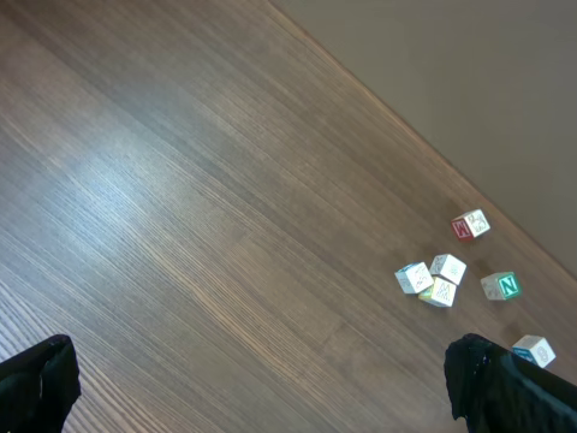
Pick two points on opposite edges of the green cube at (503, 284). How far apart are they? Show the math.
Physical size ≈ 4.3 cm
Edge pixels: (485, 292), (517, 280)
Size in the image = √((517 - 485)² + (292 - 280)²) = 34 px
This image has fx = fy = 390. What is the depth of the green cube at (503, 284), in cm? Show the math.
Depth = focal length × physical size / size in the image = 390 × 4.3 / 34 = 49.3 cm
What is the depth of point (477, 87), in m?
0.47
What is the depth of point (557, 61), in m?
0.40
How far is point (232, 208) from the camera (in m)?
0.49
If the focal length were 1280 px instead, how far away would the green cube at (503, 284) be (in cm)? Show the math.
Depth = focal length × physical size / size in the image = 1280 × 4.3 / 34 = 161.9 cm
